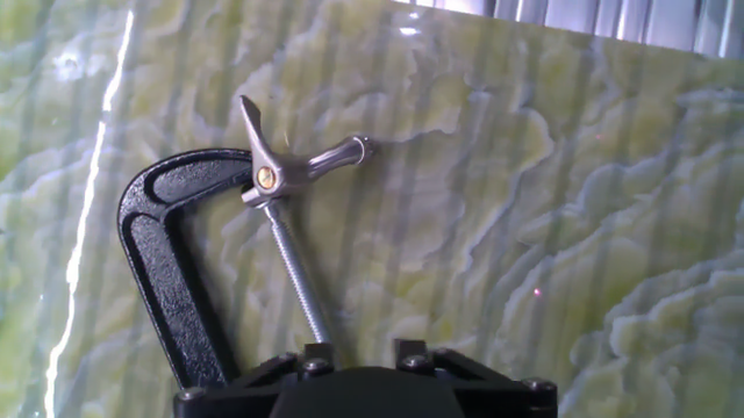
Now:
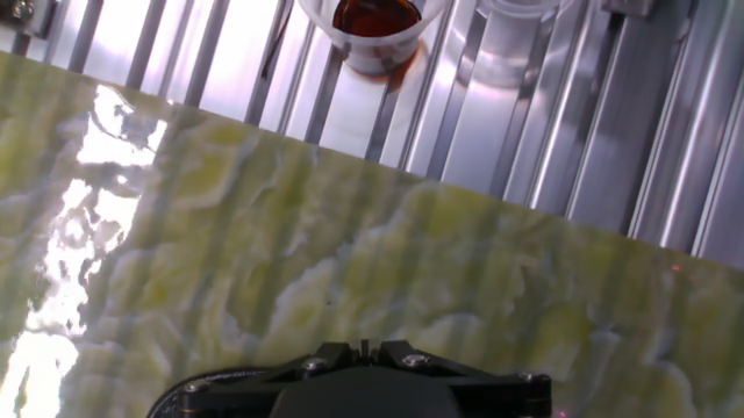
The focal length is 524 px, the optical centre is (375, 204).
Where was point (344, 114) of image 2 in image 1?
out of view
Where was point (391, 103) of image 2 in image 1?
out of view
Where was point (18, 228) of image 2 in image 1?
[28, 69]
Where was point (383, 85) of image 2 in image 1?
out of view
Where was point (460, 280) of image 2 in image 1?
[369, 67]
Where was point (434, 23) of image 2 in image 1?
out of view
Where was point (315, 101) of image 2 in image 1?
out of view
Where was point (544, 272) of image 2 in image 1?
[431, 52]
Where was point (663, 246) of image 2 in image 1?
[519, 21]
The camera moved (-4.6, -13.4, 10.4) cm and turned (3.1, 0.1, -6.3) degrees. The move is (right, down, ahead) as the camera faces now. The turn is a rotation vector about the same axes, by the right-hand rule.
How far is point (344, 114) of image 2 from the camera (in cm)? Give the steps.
Same point in image 1: out of view, so can't triangulate
Depth by eye ≈ 32.9 cm
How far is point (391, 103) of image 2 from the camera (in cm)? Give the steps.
Same point in image 1: out of view, so can't triangulate
Depth by eye ≈ 32.8 cm
